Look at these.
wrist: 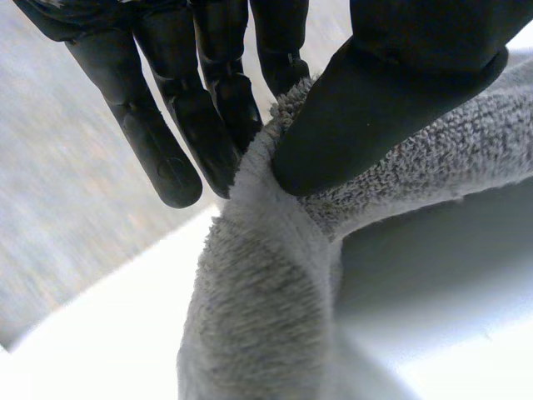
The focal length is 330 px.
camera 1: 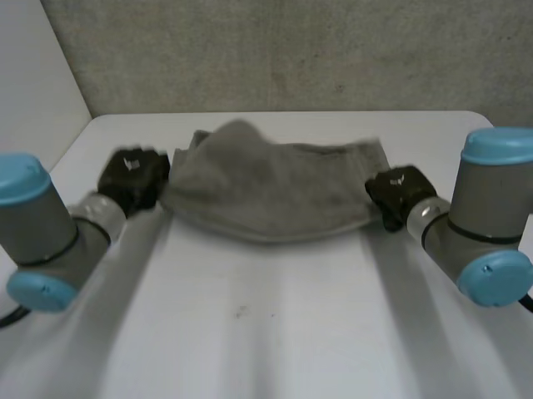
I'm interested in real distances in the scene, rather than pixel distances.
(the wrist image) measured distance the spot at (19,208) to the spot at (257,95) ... 44.4 cm.
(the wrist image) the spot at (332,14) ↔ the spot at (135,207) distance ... 54.5 cm.
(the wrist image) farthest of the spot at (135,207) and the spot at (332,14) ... The spot at (332,14).
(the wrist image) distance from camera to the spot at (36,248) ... 52.1 cm.
